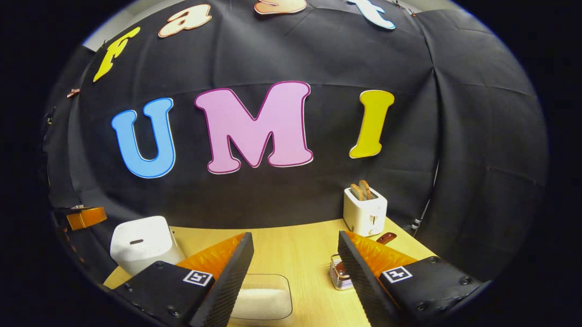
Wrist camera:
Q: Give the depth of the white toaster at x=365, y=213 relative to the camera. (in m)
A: Estimated at 0.53 metres.
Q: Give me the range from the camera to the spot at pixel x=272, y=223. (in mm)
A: About 677 millimetres.
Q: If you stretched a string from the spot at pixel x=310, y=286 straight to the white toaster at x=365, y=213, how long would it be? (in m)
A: Straight line: 0.32 metres.
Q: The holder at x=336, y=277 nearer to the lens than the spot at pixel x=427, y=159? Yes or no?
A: Yes.
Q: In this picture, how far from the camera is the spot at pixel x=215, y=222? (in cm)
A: 64 centimetres from the camera.
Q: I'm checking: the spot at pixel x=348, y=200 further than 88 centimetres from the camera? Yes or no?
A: No.
